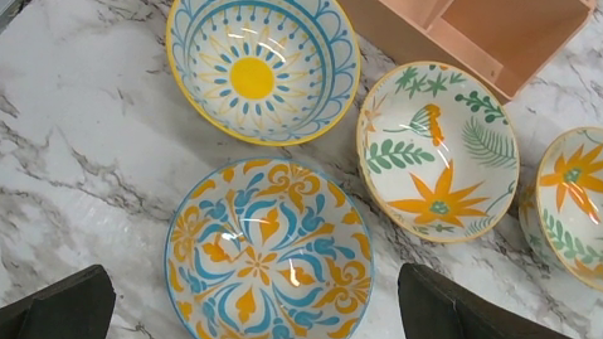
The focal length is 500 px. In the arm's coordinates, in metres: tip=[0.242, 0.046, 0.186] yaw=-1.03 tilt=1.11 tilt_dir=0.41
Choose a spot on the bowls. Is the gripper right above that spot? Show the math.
Bowls: pixel (441, 156)
Spot straight below the gripper: (199, 298)
Gap right in the picture ≈ 0.179 m
Gap up in the picture ≈ 0.107 m
Picture right, in the arm's axes = (cos(yaw), sin(yaw)) = (cos(-1.03), sin(-1.03)) = (0.515, -0.857)
Picture up, in the arm's axes = (-sin(yaw), cos(yaw)) = (0.857, 0.515)
Move = gap right × picture right + gap up × picture up = 0.179 × (0.515, -0.857) + 0.107 × (0.857, 0.515) = (0.184, -0.098) m
Goal = tip + move = (0.242, 0.046) + (0.184, -0.098) = (0.426, -0.052) m
Distance to move = √(0.184² + (-0.098)²) = 0.208 m
Lined up (within 0.02 m)? 0.208 ≥ 0.02, so no
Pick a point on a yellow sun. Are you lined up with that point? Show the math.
Yellow sun: pixel (252, 78)
Spot straight below the gripper: (199, 298)
Gap right in the picture ≈ 0.034 m
Gap up in the picture ≈ 0.151 m
Picture right, in the arm's axes = (cos(yaw), sin(yaw)) = (cos(-1.03), sin(-1.03)) = (0.515, -0.857)
Picture up, in the arm's axes = (-sin(yaw), cos(yaw)) = (0.857, 0.515)
Move = gap right × picture right + gap up × picture up = 0.034 × (0.515, -0.857) + 0.151 × (0.857, 0.515) = (0.147, 0.049) m
Goal = tip + move = (0.242, 0.046) + (0.147, 0.049) = (0.389, 0.095) m
Distance to move = √(0.147² + 0.049²) = 0.155 m
Lined up (within 0.02 m)? 0.155 ≥ 0.02, so no
